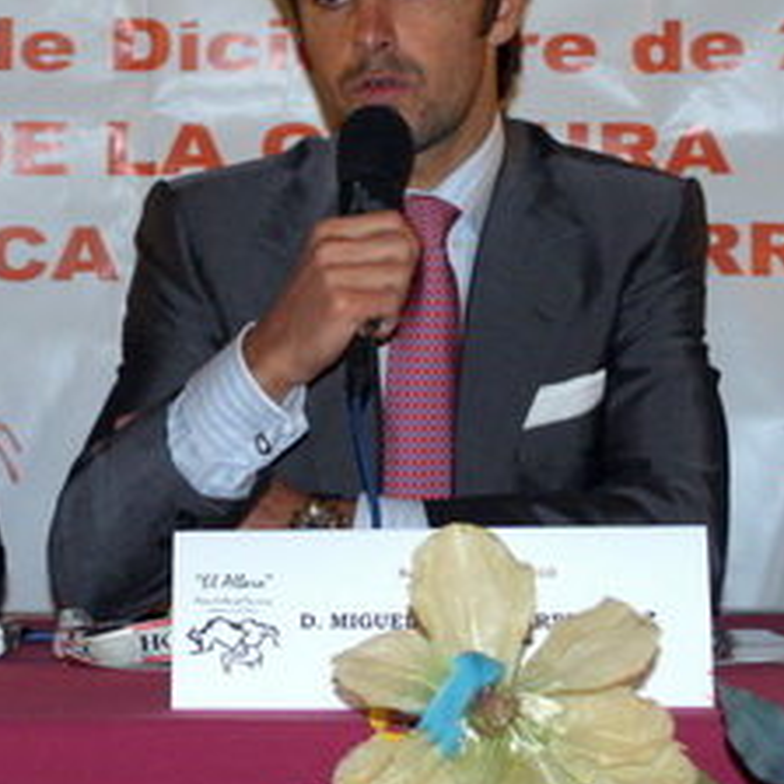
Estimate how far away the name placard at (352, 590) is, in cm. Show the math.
Edge pixels: (170, 621), (713, 617)
Real size ~ 31.9 cm
Size in pixels = sqrt((713 - 170)**2 + (621 - 617)**2) = 543 px
Focal length ~ 2260 px
Depth = focal length * real size / size in pixels = 2260 * 31.9 / 543 = 132.8 cm
